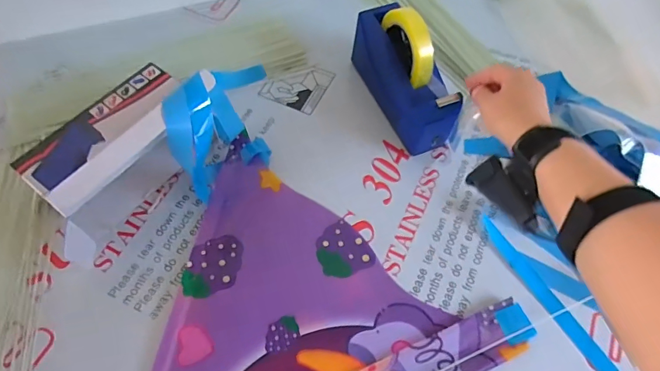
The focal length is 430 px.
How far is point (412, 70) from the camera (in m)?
0.548
